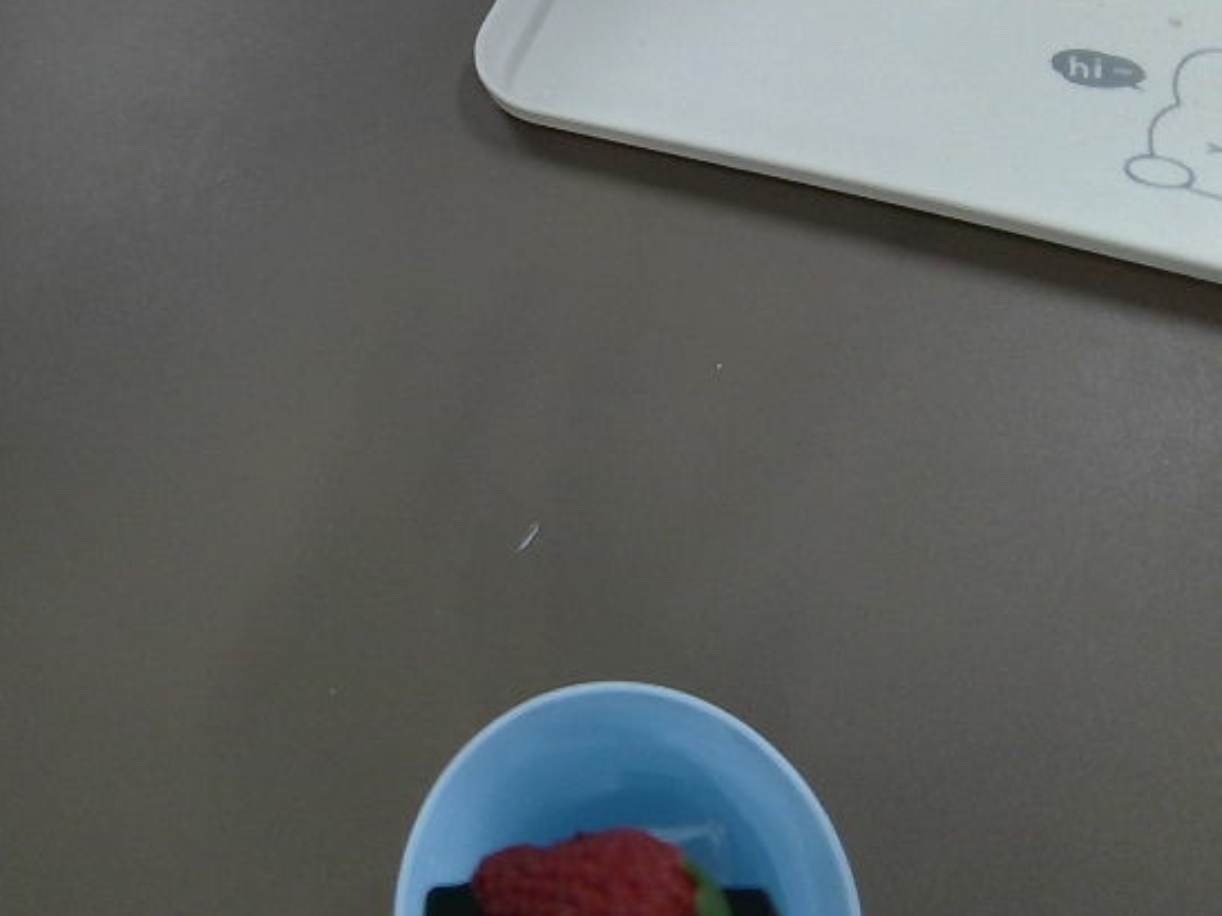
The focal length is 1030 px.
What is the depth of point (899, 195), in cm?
32.0
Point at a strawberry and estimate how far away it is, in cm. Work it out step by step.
Pixel: (619, 872)
Opposite edges: (474, 873), (702, 873)
Span in pixels = 702 - 474 = 228 px
True span: about 3.2 cm
Distance from the camera = focal length * true span / span in pixels = 1030 * 3.2 / 228 = 14.5 cm
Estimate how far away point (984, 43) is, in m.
0.35
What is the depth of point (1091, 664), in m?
0.25
